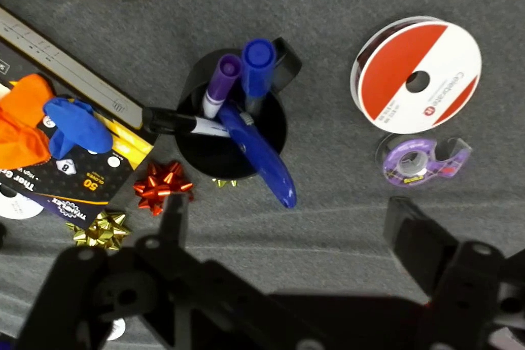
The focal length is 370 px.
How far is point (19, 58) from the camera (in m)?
0.296
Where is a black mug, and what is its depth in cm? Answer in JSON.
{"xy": [221, 160], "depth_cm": 29.5}
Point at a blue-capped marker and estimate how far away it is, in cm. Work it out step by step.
Location: (258, 68)
Edge pixels: (242, 78), (272, 78)
Apparent span = 272 - 242 = 30 px
Physical span: about 1.5 cm
Distance from the camera = focal length * physical span / apparent span = 370 * 1.5 / 30 = 18.5 cm
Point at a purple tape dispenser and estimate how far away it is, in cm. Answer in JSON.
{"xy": [419, 160], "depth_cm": 36.8}
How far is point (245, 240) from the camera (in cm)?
45.9
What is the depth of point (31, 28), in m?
0.335
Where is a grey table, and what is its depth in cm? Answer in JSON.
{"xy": [302, 258], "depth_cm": 47.1}
